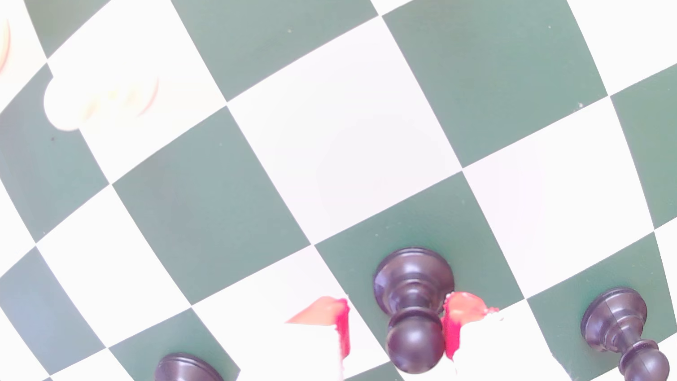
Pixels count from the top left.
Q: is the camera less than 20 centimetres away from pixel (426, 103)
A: yes
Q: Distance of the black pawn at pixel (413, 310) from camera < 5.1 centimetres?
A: no
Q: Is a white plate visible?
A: no
